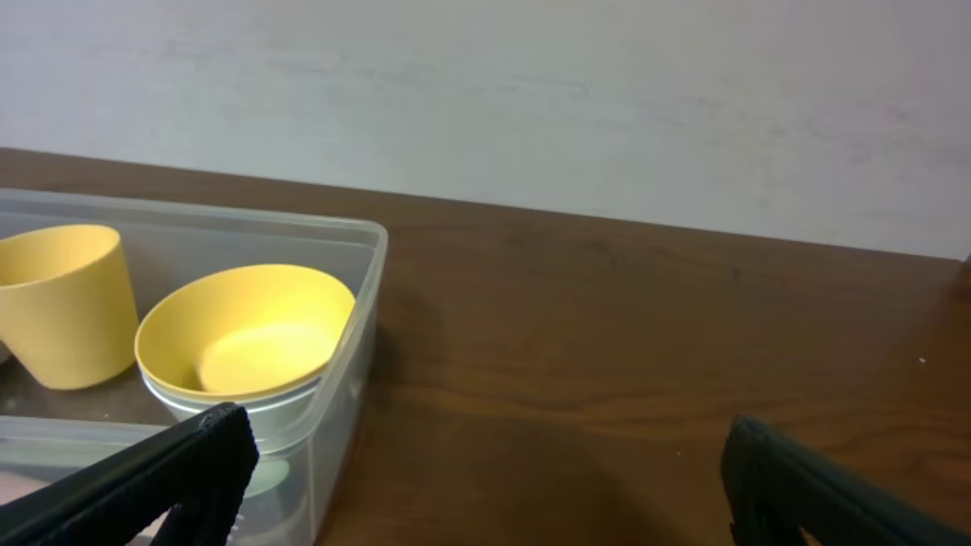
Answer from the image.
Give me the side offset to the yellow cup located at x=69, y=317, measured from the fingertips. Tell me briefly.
Probably 0.237 m left.
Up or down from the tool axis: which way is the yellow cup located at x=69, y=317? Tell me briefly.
Shift down.
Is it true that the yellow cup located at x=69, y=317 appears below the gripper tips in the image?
No.
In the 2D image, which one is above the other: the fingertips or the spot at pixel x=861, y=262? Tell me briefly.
In the 2D image, the spot at pixel x=861, y=262 is above the fingertips.
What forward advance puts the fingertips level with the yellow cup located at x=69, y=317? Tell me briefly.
About 0.169 m, forward only.
